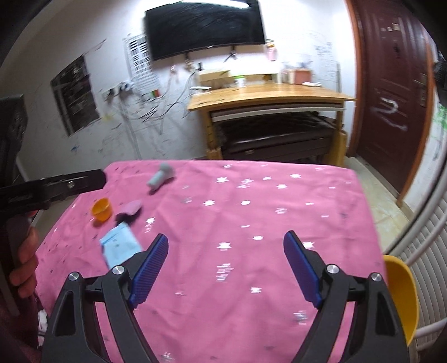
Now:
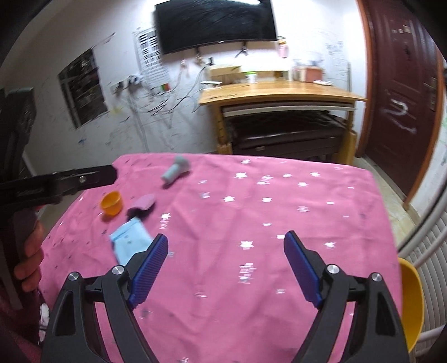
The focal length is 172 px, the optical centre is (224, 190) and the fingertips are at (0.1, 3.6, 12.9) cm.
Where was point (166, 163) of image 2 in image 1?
[152, 170]
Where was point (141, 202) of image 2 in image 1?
[128, 208]
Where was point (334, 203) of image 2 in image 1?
[313, 204]
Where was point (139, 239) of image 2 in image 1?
[126, 243]
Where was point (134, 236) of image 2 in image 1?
[121, 240]
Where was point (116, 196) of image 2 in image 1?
[105, 202]
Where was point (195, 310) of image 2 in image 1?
[176, 308]
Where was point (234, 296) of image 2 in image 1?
[212, 295]
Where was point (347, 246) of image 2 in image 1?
[326, 246]
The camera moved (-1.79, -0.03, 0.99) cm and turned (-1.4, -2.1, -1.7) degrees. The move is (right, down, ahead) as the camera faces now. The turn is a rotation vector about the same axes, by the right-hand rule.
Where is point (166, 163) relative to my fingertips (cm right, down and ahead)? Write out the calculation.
In image 1: (152, 170)
Lens distortion: small
Corrected for the turn = (152, 170) rotated by (1.4, 2.1, 1.7) degrees = (160, 164)
Parallax in x = 160 - 166 = -6 px, too small to triangulate
Depth ≈ 32.4 cm
Right of the camera ≈ -11.5 cm
Down from the camera ≈ -5.3 cm
Offset = (right, down, depth) - fingertips = (-11.5, -5.3, 32.4) - (0.1, 3.6, 12.9) = (-11.6, -8.9, 19.5) cm
Between the fingers? no
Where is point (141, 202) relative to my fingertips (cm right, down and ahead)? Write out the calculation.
In image 1: (128, 208)
Lens distortion: too large to triangulate
Depth ≈ 22.5 cm
Right of the camera ≈ -11.9 cm
Down from the camera ≈ 1.8 cm
Offset = (right, down, depth) - fingertips = (-11.9, 1.8, 22.5) - (0.1, 3.6, 12.9) = (-12.0, -1.8, 9.6) cm
Between the fingers? no
